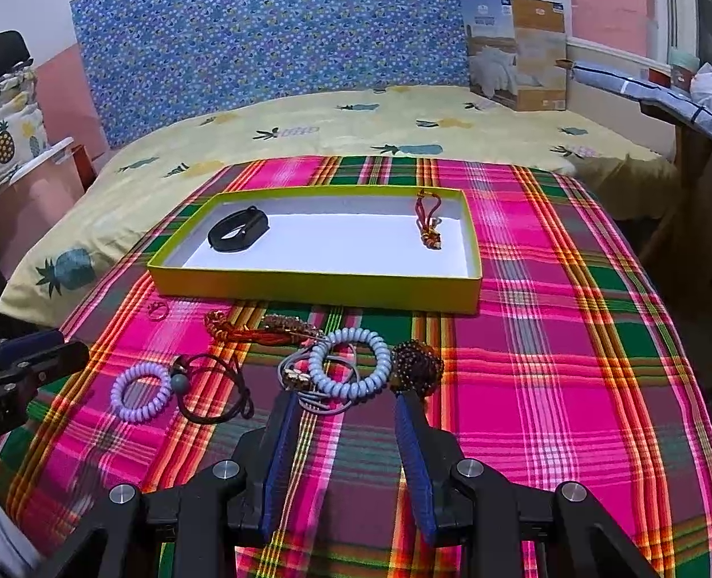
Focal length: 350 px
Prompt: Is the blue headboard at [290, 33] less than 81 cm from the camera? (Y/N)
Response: N

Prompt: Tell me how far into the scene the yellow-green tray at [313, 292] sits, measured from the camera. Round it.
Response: 26 cm, roughly.

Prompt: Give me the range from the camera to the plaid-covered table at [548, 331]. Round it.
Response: It's roughly 23 cm from the lens.

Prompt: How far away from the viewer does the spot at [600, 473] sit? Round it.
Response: 14 cm.

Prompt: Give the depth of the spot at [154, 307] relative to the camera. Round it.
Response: It's about 28 cm away.

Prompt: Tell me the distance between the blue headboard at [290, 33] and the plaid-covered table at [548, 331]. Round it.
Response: About 151 cm, straight-line.

